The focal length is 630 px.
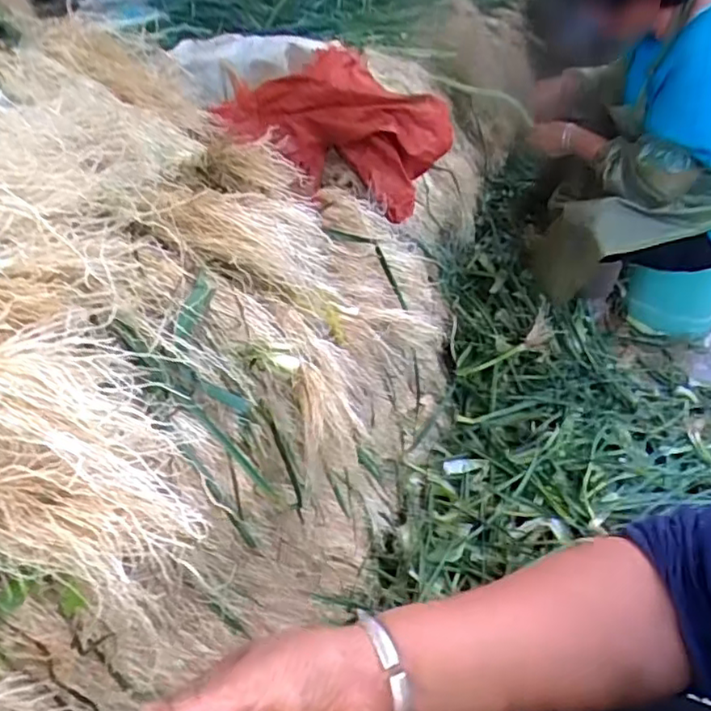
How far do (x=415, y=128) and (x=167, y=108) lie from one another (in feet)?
1.09

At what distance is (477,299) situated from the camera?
1.66m

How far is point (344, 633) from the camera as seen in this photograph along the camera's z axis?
13.75 inches

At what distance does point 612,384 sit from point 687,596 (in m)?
1.24

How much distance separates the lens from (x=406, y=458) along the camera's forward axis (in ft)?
4.18

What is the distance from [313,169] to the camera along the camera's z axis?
919mm

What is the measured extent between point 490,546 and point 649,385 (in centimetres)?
68.9

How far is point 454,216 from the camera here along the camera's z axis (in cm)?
160.6

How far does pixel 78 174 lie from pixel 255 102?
494 millimetres

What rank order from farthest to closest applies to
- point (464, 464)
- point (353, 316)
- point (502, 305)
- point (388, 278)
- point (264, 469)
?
point (502, 305)
point (464, 464)
point (388, 278)
point (353, 316)
point (264, 469)

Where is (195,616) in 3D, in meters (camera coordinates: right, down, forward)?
(-0.133, 0.218, 0.525)

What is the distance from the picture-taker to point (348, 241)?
808 millimetres

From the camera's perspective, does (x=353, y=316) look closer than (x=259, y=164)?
No

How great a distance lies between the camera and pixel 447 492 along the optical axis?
1.26 m

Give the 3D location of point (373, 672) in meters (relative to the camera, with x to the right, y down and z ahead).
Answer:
(0.010, 0.168, 0.334)

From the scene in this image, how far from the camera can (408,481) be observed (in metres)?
1.25

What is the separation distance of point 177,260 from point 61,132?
0.14 metres

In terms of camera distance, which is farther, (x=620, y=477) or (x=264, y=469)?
(x=620, y=477)

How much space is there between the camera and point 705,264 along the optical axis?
151.3 cm

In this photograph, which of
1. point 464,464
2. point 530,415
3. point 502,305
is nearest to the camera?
point 464,464

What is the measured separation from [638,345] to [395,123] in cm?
109.0

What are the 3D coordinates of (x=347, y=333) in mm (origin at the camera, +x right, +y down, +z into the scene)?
(-9, -27, 762)
